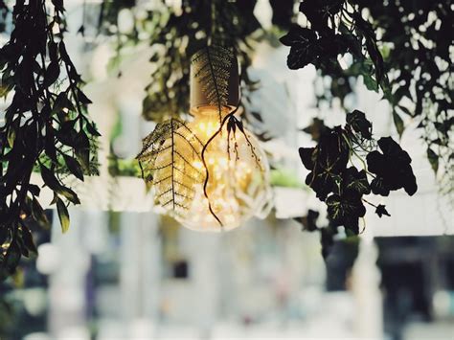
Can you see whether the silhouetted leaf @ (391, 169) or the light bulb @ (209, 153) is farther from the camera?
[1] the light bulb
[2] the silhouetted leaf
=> [1] the light bulb
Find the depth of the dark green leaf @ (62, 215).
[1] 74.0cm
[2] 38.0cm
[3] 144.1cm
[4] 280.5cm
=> [1] 74.0cm
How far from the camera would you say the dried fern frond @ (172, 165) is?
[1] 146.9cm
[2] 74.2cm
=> [2] 74.2cm
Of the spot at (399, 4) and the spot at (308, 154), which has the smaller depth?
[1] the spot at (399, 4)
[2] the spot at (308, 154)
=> [2] the spot at (308, 154)
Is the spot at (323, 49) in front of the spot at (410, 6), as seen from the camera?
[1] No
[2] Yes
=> [2] Yes
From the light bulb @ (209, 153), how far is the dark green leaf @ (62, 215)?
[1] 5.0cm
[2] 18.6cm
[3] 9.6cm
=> [2] 18.6cm
